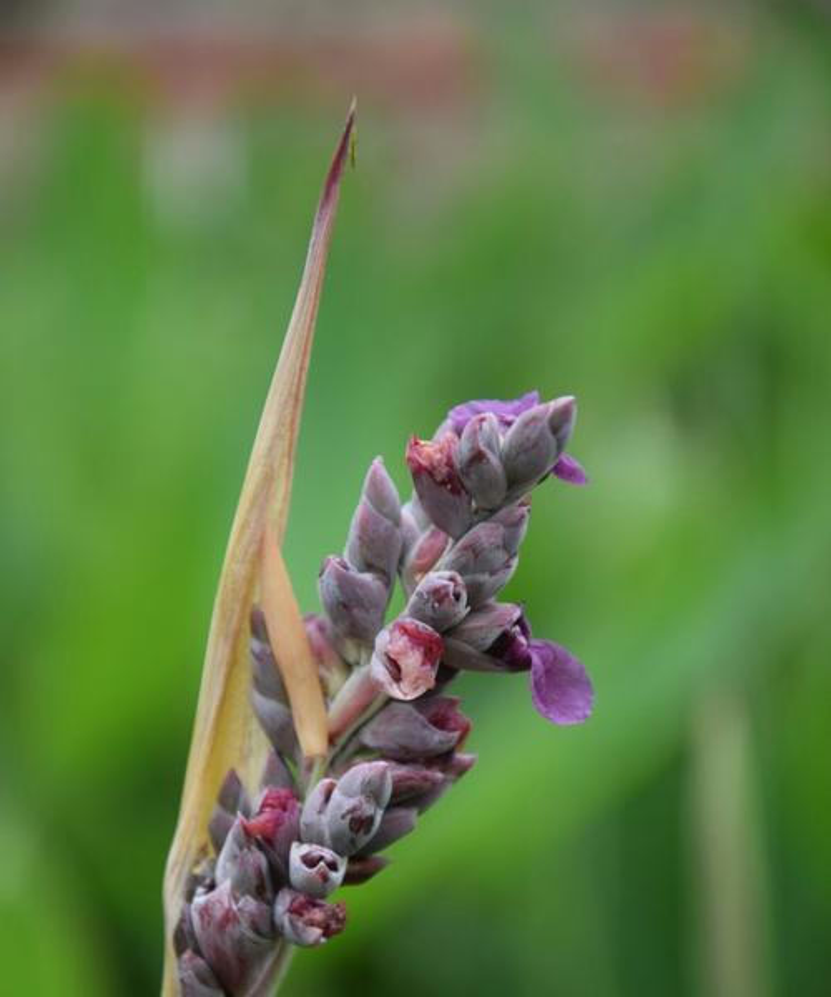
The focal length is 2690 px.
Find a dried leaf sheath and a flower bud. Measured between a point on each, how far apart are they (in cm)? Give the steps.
Dried leaf sheath: at (243, 570), depth ~ 29.5 cm
Flower bud: at (376, 525), depth ~ 28.7 cm
Difference across the image ~ 1.6 cm
Depth difference = 29.5 - 28.7 = 0.8 cm
Distance = sqrt(difference across the image**2 + depth difference**2) = sqrt(1.6**2 + 0.8**2) = 1.8 cm
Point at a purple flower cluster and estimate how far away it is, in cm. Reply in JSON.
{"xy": [384, 687], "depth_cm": 27.3}
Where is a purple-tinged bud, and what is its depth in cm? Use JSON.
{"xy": [416, 730], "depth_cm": 28.2}
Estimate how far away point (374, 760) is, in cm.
28.5
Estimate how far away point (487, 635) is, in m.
0.277
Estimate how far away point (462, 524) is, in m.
0.281
